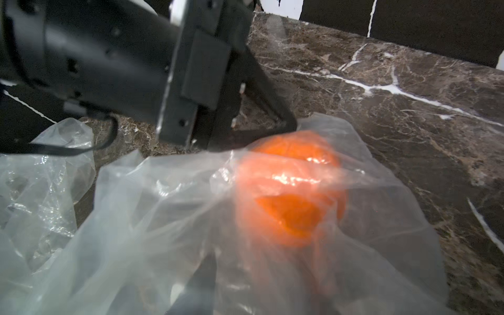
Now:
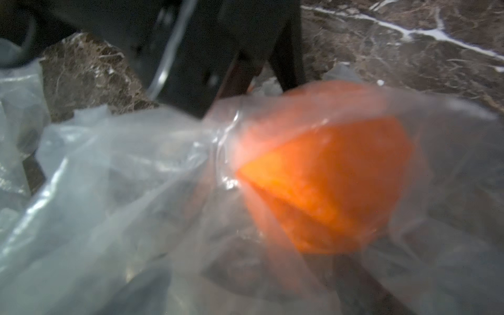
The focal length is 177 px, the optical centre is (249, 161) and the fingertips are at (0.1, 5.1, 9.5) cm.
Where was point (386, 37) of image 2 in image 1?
[351, 93]
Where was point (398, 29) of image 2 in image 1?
[361, 86]
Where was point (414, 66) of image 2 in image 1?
[373, 116]
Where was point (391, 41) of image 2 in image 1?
[355, 96]
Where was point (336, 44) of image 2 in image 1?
[311, 101]
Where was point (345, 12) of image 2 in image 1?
[319, 73]
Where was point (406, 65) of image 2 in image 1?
[366, 116]
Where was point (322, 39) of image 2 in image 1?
[299, 97]
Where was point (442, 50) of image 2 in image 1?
[396, 102]
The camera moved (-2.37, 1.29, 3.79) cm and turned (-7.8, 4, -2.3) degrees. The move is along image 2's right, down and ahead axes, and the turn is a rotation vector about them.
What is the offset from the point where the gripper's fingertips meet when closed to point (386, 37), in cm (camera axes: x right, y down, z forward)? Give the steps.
Match in image 1: (351, 93)
Lens distortion: small
Without the rotation = (351, 93) rotated by (7.8, -4, 2.3) degrees = (344, 71)
Shift in x = 344 - 386 = -42 px
Pixels from centre = 344 - 249 = 95 px
Depth = (focal length * move right - pixels from centre * move ahead) / shift = (177 * (-2.37) - 95 * 3.79) / (-42) = (-419.49 - 360.05) / (-42) = -779.54 / (-42) = 18.6 cm
Right of the camera: about 14.5 cm
Down from the camera: about -12.3 cm
Offset = (right, down, depth) - fingertips = (14.5, -12.3, 18.6) - (0.1, 5.1, 9.5) = (14.4, -17.4, 9.1) cm
Between the fingers? no
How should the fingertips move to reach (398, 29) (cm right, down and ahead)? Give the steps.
Match in image 1: (361, 86)
Lens distortion: small
Without the rotation = (361, 86) rotated by (7.8, -4, 2.3) degrees = (355, 64)
Shift in x = 355 - 398 = -43 px
Pixels from centre = 355 - 249 = 106 px
Depth = (focal length * move right - pixels from centre * move ahead) / shift = (177 * (-2.37) - 106 * 3.79) / (-43) = (-419.49 - 401.74) / (-43) = -821.23 / (-43) = 19.1 cm
Right of the camera: about 16.2 cm
Down from the camera: about -13.4 cm
Offset = (right, down, depth) - fingertips = (16.2, -13.4, 19.1) - (0.1, 5.1, 9.5) = (16.1, -18.5, 9.6) cm
Between the fingers? no
